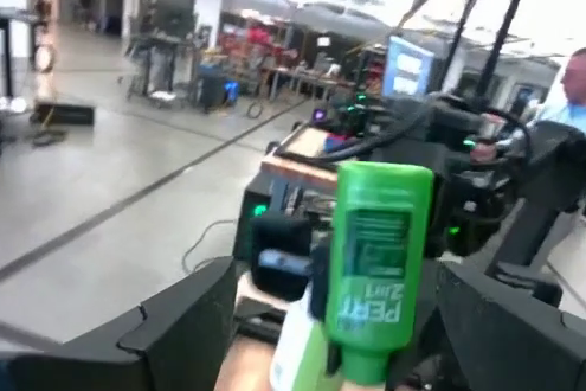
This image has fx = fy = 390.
fingertips—the bottle seen at (377, 267) distance?

~2.3 in

